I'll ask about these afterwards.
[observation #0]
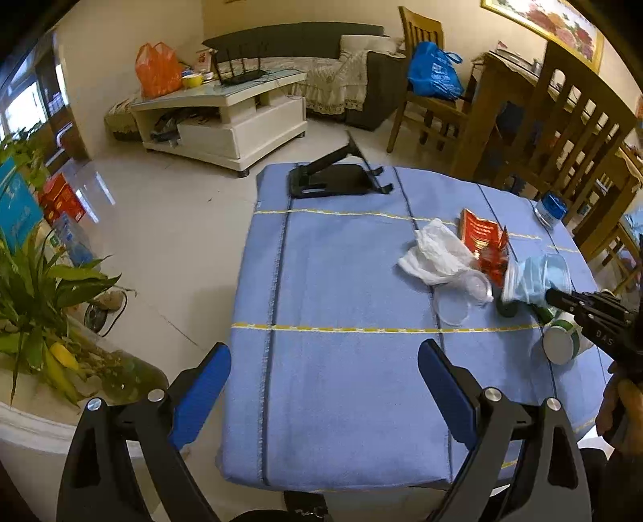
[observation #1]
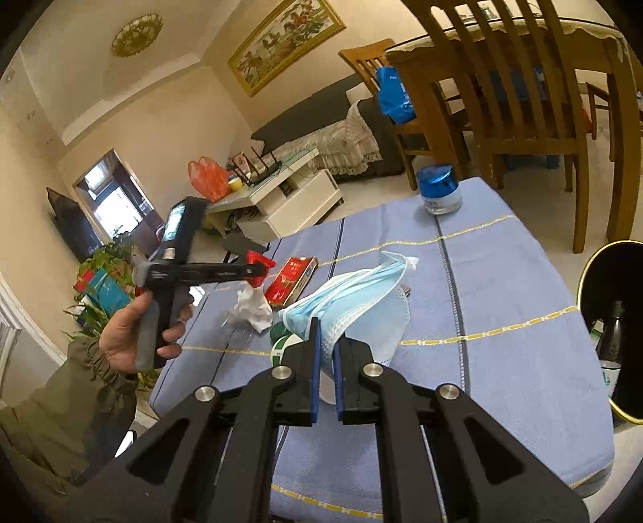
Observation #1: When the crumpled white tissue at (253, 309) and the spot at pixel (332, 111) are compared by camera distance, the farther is the spot at pixel (332, 111).
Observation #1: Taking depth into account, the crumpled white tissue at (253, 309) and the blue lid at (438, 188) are 32.1cm apart.
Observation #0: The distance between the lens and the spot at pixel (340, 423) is 17.9cm.
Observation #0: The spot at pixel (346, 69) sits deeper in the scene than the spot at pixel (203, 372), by 104.5cm.
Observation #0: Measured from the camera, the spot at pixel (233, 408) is 18.2cm away.
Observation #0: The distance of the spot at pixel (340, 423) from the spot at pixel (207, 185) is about 123.8cm.
